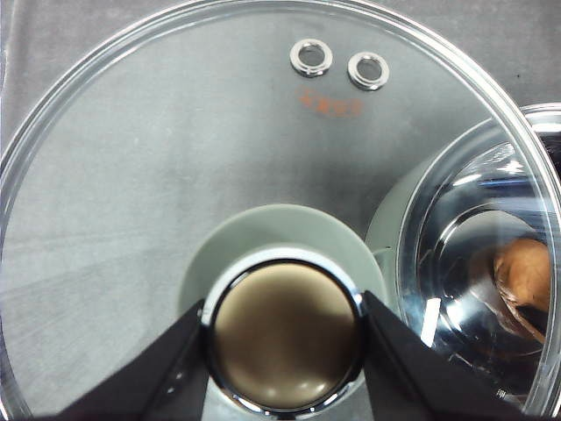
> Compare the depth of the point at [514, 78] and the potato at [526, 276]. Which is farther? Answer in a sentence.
As for the point at [514, 78] and the potato at [526, 276], the farther away is the point at [514, 78].
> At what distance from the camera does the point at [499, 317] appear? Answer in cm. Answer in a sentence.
The camera sees the point at [499, 317] at a depth of 35.3 centimeters.
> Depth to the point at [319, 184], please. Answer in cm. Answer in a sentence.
The distance between the lens and the point at [319, 184] is 41.8 centimeters.
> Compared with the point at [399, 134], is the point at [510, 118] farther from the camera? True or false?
false
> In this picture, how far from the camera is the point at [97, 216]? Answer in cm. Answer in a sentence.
From the viewpoint of this photo, the point at [97, 216] is 41.6 centimeters away.
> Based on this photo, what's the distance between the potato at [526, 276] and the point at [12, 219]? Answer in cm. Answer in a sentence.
A straight line from the potato at [526, 276] to the point at [12, 219] would be 49.3 centimeters long.
